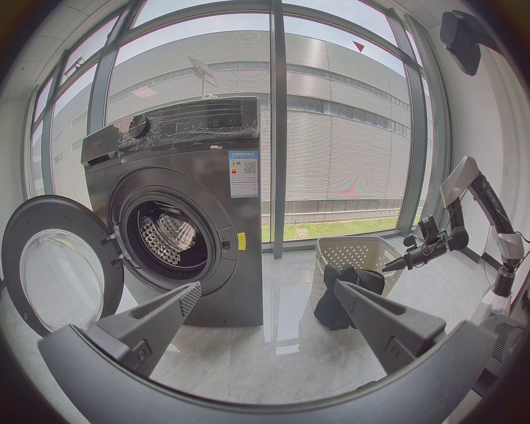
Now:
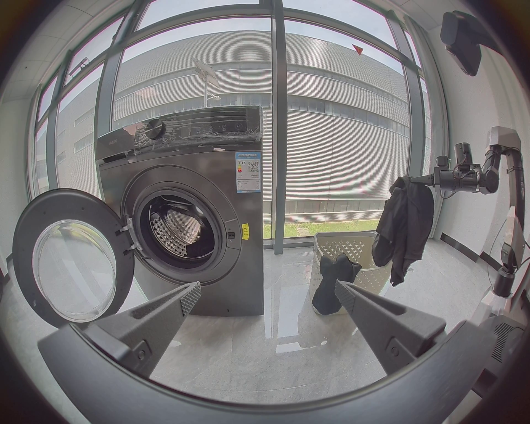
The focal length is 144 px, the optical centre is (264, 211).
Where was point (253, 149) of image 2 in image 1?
[249, 147]
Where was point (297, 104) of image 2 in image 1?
[295, 104]
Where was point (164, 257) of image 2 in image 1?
[154, 267]
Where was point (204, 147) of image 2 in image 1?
[193, 146]
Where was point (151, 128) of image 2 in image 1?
[135, 125]
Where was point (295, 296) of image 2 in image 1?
[296, 304]
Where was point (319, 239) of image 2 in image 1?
[322, 244]
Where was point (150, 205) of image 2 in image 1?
[138, 210]
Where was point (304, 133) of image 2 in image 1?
[304, 133]
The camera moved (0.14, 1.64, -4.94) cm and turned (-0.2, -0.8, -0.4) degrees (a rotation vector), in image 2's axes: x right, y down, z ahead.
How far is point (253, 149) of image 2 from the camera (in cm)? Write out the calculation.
In image 1: (249, 147)
Lens distortion: small
With the camera's turn undone = (249, 147) rotated by (0.2, 0.8, 0.4) degrees = (251, 146)
Shift in y = 146 - 149 = -3 px, too small to triangulate
Estimated depth ≈ 35.4 cm
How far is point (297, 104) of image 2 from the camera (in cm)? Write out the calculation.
In image 1: (295, 104)
Lens distortion: too large to triangulate
Estimated depth ≈ 84.6 cm
